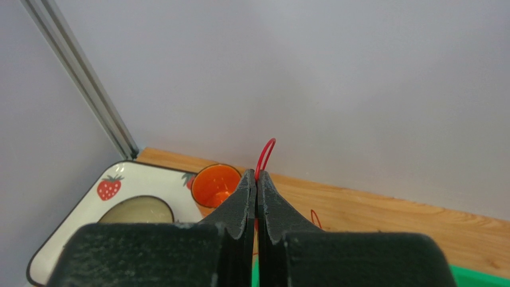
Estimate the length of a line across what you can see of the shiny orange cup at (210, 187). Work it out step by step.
True size ~ 8.5 cm
Endpoints: (196, 201), (232, 166)
Apparent size = sqrt((232 - 196)**2 + (201 - 166)**2) = 50 px
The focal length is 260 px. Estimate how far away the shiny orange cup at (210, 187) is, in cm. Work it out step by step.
Distance = focal length * true size / apparent size = 260 * 8.5 / 50 = 44.2 cm
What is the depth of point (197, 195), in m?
0.438
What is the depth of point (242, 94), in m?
0.424
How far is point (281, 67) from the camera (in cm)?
36.8
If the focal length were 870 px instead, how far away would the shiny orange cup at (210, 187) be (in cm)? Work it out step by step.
Distance = focal length * true size / apparent size = 870 * 8.5 / 50 = 147.9 cm
